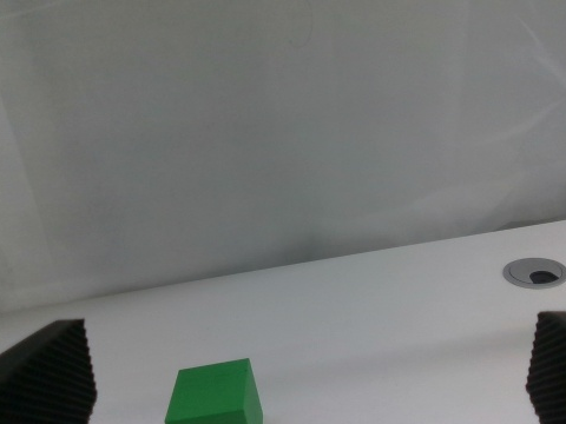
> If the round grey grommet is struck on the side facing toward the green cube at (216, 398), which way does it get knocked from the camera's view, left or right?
right
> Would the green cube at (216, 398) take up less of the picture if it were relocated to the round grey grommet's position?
yes
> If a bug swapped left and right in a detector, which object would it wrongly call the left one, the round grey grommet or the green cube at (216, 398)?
the round grey grommet
